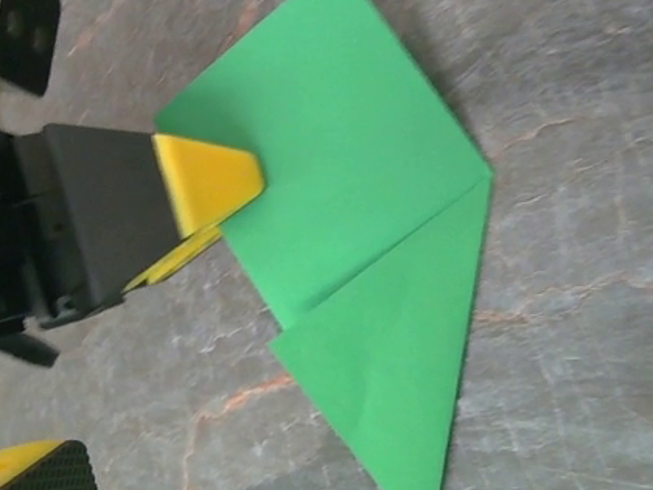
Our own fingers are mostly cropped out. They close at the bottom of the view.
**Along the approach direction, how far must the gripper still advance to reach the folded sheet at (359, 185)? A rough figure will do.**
Close to 0.14 m.

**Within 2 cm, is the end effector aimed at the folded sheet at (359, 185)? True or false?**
True.

